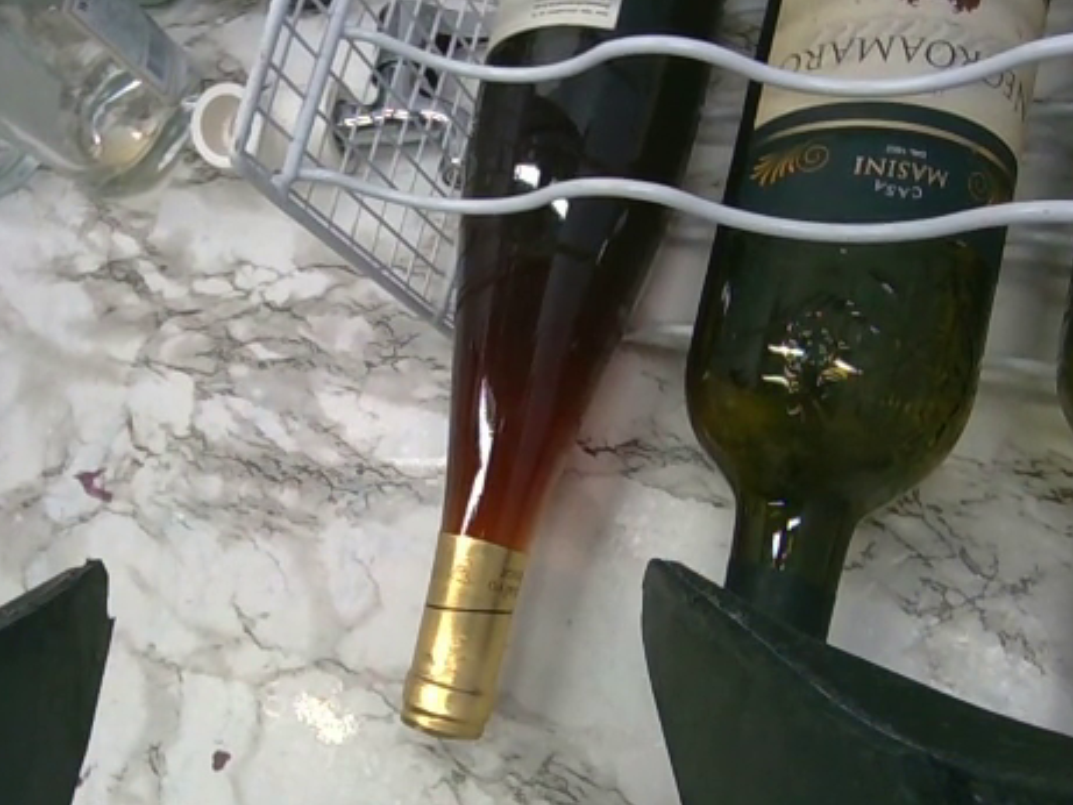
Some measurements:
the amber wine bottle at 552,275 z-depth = 27.7 cm
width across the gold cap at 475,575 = 2.8 cm
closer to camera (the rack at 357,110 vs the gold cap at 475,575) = The gold cap
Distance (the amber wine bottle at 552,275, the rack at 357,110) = 15.1 cm
